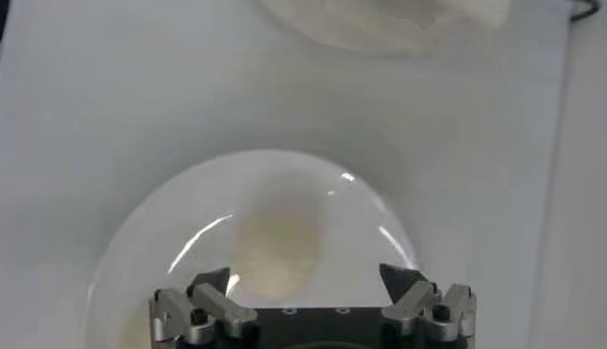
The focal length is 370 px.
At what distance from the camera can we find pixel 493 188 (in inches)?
17.08

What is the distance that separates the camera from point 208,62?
0.343m

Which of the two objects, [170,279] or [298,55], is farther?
[298,55]

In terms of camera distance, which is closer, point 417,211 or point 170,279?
point 170,279

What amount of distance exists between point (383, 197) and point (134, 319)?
26.5 cm

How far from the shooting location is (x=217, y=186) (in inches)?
12.62

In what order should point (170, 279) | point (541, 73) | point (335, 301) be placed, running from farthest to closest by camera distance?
point (541, 73) > point (335, 301) > point (170, 279)

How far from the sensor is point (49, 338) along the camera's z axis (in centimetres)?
29.2

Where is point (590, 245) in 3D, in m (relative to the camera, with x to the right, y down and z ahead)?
(0.316, 0.079, 0.409)

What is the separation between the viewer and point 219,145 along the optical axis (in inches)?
13.48

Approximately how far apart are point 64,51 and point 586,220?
1.826ft

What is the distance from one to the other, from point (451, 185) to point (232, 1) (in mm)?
299

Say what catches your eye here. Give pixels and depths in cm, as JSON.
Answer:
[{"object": "pale bun", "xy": [279, 239], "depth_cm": 35.0}]

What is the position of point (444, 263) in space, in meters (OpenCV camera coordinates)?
(0.157, 0.100, 0.411)

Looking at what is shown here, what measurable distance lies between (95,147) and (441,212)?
35.4 centimetres

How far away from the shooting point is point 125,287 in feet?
0.980

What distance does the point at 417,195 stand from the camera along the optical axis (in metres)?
0.404

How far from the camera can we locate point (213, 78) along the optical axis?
0.343m
